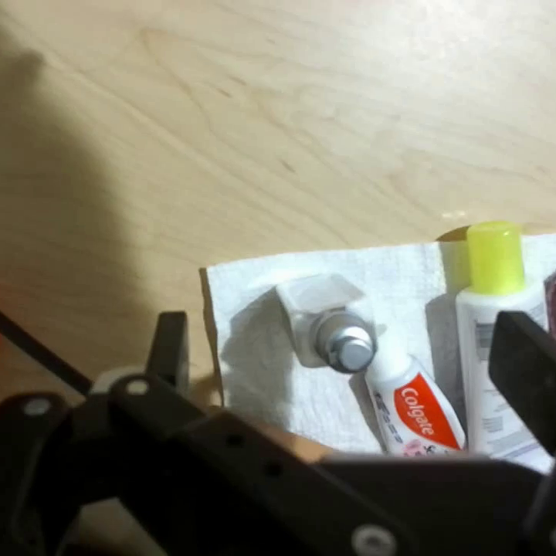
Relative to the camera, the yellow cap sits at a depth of twenty-four centimetres.
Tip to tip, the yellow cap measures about three centimetres.
